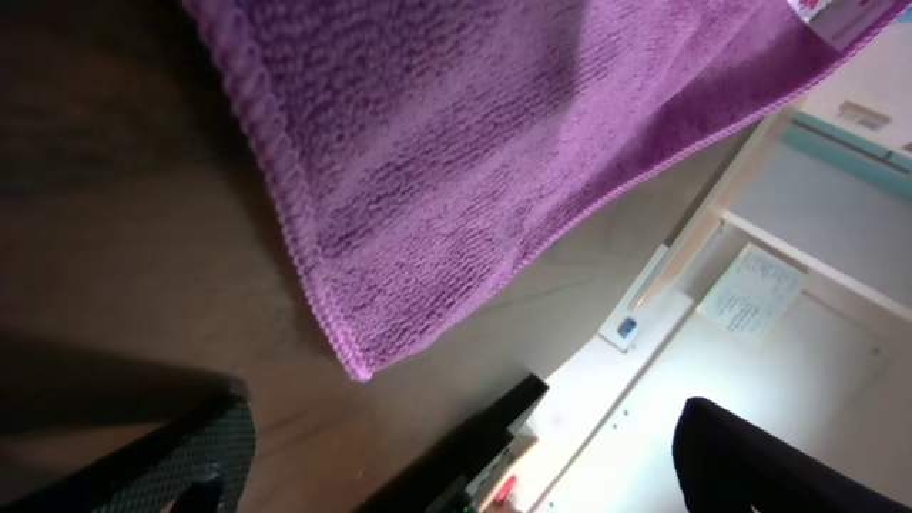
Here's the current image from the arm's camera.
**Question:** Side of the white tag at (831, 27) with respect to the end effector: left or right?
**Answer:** right

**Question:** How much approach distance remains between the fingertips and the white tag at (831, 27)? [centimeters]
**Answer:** 13.0

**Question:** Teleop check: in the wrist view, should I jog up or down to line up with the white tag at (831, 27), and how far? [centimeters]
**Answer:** 7.4 up

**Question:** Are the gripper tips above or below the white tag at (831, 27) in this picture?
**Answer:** below

